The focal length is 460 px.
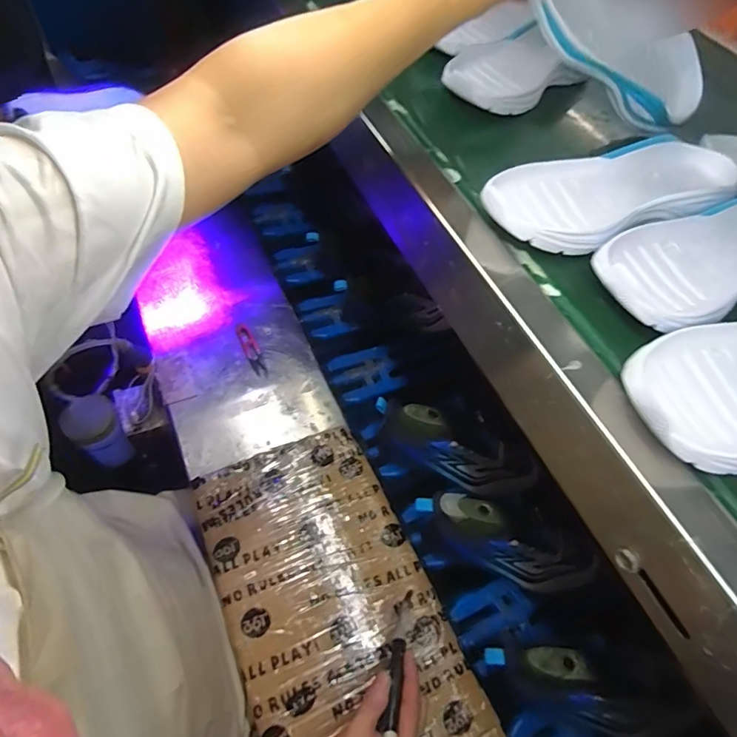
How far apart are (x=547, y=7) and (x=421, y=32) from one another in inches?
6.05

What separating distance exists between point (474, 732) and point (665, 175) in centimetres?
61.9

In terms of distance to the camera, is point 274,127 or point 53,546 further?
point 274,127

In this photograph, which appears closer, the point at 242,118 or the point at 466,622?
the point at 242,118

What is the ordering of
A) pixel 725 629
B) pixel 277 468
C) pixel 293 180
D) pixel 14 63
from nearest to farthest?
1. pixel 725 629
2. pixel 277 468
3. pixel 293 180
4. pixel 14 63

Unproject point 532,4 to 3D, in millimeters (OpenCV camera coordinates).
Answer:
(153, -340, 428)

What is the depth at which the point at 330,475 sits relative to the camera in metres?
0.637

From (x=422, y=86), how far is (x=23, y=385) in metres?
0.542

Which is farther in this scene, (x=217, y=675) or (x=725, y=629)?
(x=217, y=675)

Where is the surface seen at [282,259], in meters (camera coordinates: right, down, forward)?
(-0.170, -0.215, 0.904)

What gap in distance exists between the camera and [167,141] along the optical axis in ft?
0.915

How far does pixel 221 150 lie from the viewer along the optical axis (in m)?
0.332

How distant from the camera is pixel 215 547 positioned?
0.576 m

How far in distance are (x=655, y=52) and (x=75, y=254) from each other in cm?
58.4

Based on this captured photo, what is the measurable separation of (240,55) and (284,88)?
3.4cm

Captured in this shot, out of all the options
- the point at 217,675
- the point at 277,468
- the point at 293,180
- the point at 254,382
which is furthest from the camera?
the point at 293,180

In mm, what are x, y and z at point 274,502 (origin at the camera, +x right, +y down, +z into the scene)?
(-125, 177, 609)

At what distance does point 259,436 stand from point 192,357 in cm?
17.5

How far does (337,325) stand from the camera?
2.748 feet

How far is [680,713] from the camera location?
0.543 meters

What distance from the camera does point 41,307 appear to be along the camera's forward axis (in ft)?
0.816

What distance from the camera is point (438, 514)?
57.8cm

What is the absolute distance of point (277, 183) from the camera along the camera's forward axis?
99.9cm
